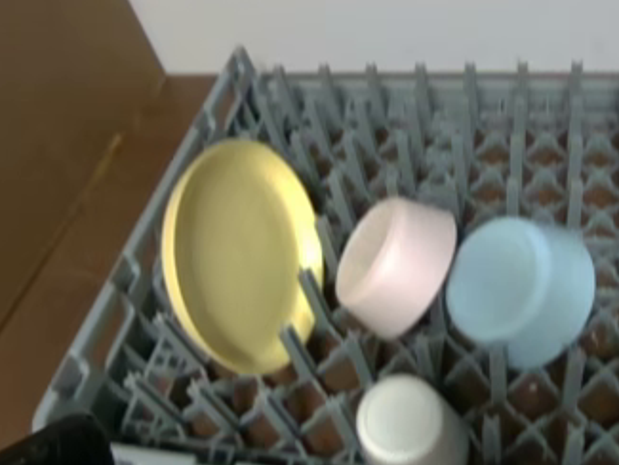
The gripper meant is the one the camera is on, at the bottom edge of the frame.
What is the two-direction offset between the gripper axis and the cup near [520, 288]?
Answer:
right by 0.092 m; down by 0.159 m
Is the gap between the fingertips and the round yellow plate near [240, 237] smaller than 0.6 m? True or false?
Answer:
true
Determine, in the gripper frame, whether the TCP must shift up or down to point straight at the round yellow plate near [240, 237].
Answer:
down
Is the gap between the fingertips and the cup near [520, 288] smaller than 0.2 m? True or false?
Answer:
false
